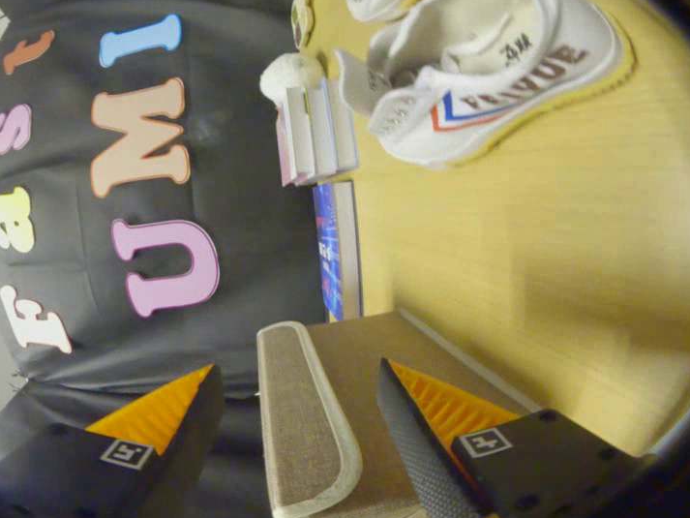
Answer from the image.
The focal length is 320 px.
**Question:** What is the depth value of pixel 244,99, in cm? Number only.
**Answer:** 74.0

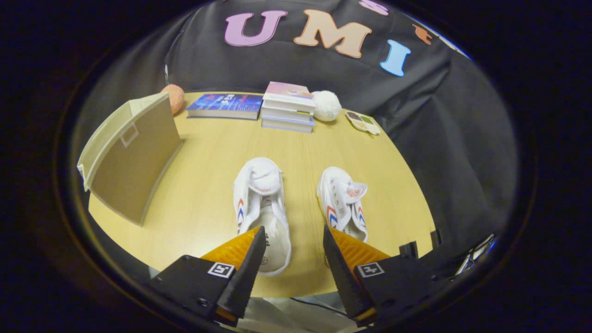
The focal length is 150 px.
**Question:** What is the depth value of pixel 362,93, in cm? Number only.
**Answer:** 68.4

